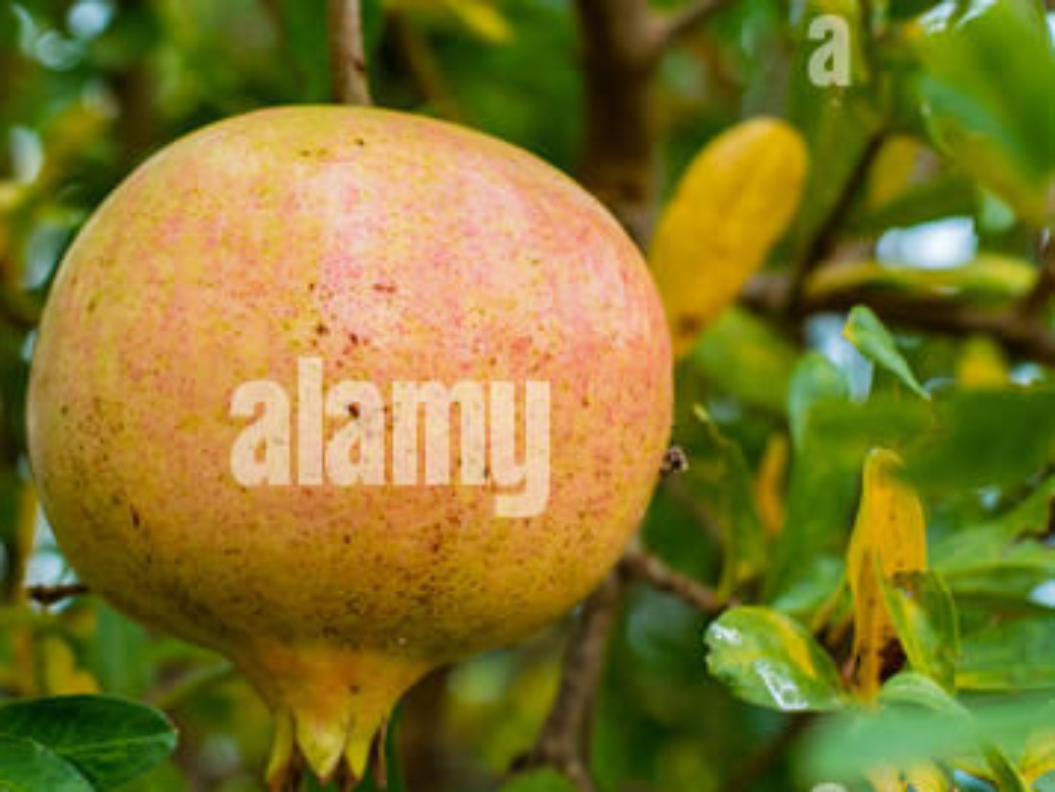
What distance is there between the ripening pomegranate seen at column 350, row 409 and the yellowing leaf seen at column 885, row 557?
83 mm.

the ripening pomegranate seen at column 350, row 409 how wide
85 mm.

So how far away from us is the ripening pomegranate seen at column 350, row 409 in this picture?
278 mm.

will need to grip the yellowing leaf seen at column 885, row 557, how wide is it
10 mm.

